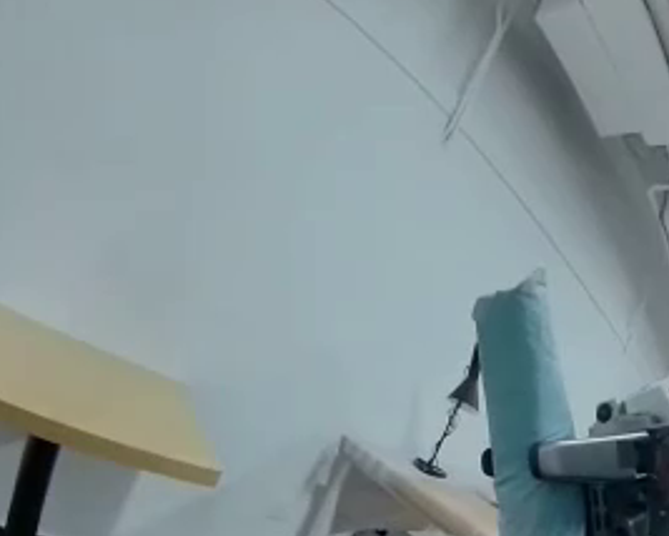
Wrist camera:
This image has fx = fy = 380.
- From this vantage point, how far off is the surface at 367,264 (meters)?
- I'd estimate 1.422 meters.
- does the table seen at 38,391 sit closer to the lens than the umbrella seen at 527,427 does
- No.
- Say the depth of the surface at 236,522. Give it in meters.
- It's 1.180 meters away.
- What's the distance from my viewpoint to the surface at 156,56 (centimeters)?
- 106.8 centimeters.
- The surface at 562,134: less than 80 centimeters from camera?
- No.
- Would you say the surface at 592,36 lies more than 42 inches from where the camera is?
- Yes.
